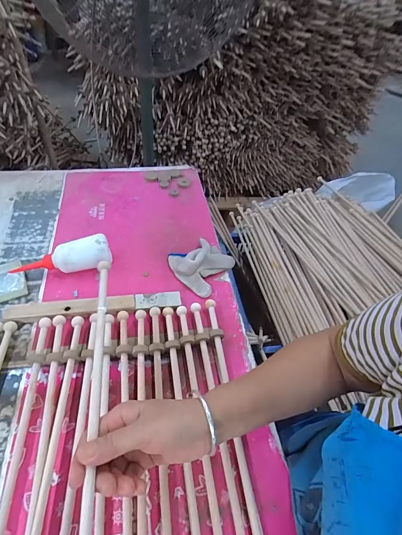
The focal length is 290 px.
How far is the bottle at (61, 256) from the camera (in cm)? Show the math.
Opposite edges: (9, 272), (109, 245)
True span ≈ 19.4 cm
Span in the image = √((109 − 9)² + (272 − 245)²) = 104 px
Depth = focal length × true span / span in the image = 290 × 19.4 / 104 = 54.1 cm
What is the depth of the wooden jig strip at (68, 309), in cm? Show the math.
Opposite edges: (2, 316), (134, 301)
True span ≈ 22.9 cm
Span in the image = √((134 − 2)² + (316 − 301)²) = 133 px
Depth = focal length × true span / span in the image = 290 × 22.9 / 133 = 49.9 cm
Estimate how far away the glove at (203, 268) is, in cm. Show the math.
Opposite edges: (168, 256), (211, 292)
True span ≈ 11.5 cm
Span in the image = √((211 − 168)² + (292 − 256)²) = 56 px
Depth = focal length × true span / span in the image = 290 × 11.5 / 56 = 59.6 cm
